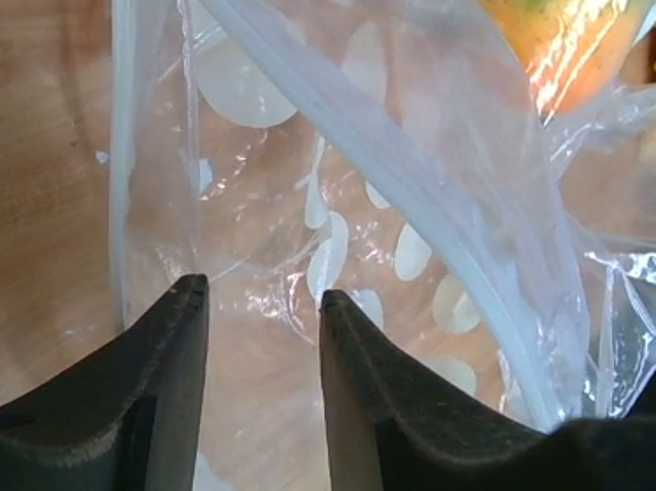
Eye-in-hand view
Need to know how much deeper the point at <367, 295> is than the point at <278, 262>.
1.8 inches.

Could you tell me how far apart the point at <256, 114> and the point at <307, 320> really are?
2.9 inches.

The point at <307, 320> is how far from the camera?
8.6 inches.

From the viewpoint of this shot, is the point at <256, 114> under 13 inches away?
Yes.

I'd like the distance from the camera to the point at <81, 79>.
5.3 inches.

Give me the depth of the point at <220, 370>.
7.6 inches.

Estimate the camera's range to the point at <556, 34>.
8.0 inches.

